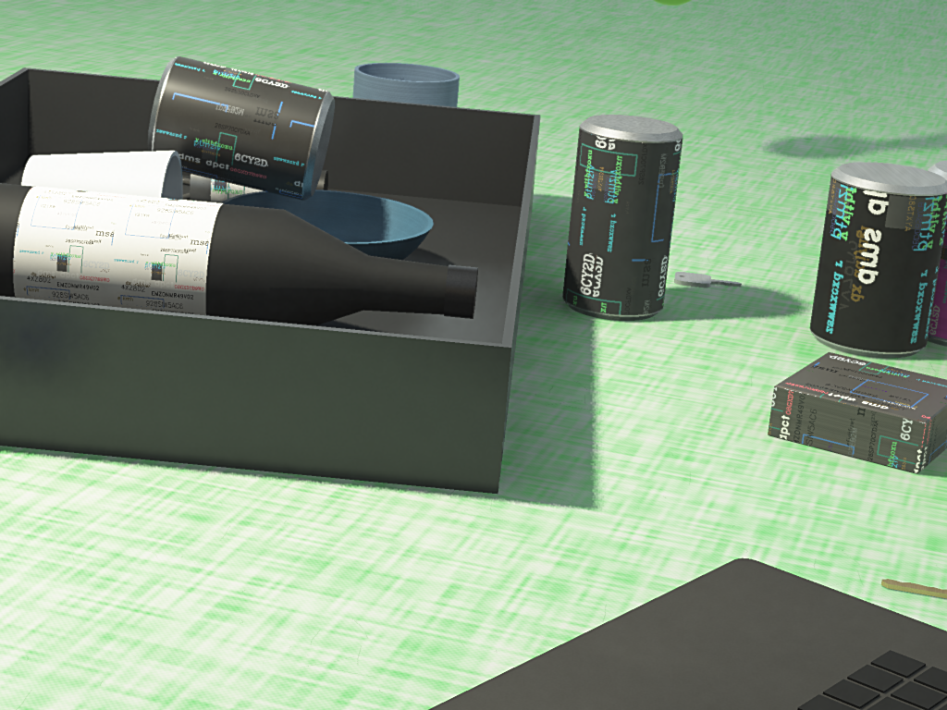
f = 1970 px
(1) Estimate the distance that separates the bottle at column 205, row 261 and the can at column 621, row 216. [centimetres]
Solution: 27.6cm
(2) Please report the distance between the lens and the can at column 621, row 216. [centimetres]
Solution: 123.6cm
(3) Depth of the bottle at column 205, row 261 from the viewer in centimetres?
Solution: 111.1cm
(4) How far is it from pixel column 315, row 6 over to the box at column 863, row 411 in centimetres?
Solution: 157.6cm
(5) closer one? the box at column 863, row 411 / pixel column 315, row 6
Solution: the box at column 863, row 411
